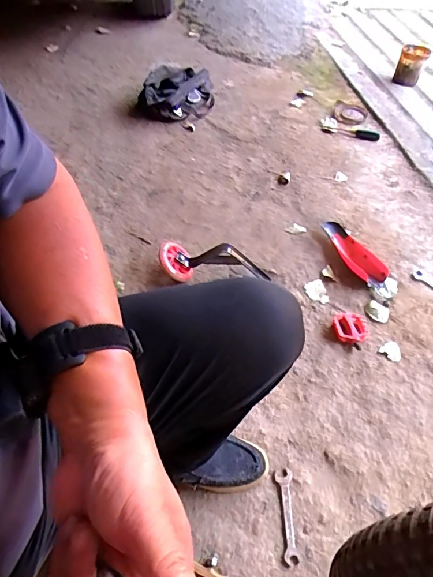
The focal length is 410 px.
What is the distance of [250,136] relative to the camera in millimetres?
1530

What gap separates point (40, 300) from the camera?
29.1cm

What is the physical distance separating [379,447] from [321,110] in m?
1.317

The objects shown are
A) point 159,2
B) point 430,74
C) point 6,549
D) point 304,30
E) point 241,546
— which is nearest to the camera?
point 6,549

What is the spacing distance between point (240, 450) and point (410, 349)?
47.0 centimetres

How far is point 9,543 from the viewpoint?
29.0cm

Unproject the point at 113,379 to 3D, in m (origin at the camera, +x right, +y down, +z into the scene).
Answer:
(-0.069, 0.061, 0.275)

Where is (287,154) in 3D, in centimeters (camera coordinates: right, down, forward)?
(25.3, -47.8, 145.7)

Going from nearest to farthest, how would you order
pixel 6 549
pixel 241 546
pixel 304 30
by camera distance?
1. pixel 6 549
2. pixel 241 546
3. pixel 304 30

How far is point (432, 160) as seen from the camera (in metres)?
1.350

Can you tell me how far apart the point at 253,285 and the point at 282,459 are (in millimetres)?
489

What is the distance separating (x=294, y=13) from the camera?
2.269 m

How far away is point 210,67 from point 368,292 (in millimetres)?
1378

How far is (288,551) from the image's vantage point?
67.9 cm

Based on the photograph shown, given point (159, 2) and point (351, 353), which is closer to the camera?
point (351, 353)

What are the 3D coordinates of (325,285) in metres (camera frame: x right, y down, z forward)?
(0.283, -0.008, 1.054)

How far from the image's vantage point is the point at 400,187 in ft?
4.213

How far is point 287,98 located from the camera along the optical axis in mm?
1681

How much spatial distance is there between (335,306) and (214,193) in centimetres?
52.9

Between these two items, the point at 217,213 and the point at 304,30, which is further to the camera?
the point at 304,30

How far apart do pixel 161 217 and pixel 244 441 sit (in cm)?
68.4

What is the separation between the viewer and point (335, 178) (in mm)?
1342

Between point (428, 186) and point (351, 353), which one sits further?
point (428, 186)
